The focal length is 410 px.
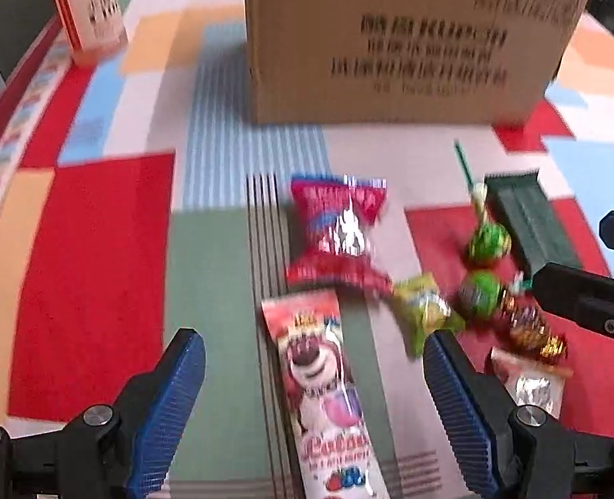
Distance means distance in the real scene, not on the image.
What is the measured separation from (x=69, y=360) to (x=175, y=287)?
0.076 m

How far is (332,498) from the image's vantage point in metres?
0.161

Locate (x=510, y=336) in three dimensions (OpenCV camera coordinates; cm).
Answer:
(11.5, 5.0, 20.6)

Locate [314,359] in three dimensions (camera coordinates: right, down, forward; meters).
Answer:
(0.003, 0.053, 0.193)

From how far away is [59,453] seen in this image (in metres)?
0.063

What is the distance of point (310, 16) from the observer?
0.212m

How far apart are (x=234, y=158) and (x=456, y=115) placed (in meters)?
0.174

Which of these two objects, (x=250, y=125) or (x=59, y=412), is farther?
(x=250, y=125)

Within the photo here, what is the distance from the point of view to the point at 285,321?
205 mm

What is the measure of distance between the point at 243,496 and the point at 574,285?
16.8 centimetres

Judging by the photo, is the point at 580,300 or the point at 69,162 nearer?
the point at 580,300

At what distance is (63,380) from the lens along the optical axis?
0.188 metres

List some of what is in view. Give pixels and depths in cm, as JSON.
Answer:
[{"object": "red packet", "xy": [339, 226], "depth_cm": 21.4}, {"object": "open cardboard box", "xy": [405, 8], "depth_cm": 20.9}, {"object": "yellow-green sweet", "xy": [422, 305], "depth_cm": 20.7}, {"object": "dark green pack", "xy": [524, 219], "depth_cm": 24.6}, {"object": "long bear-print packet", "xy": [329, 411], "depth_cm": 18.0}]

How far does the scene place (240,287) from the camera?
22.6cm

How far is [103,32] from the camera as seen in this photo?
31.9 centimetres

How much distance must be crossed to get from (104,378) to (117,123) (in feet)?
0.668

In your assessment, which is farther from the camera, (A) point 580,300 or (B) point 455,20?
(B) point 455,20

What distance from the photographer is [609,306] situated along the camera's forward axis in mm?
102
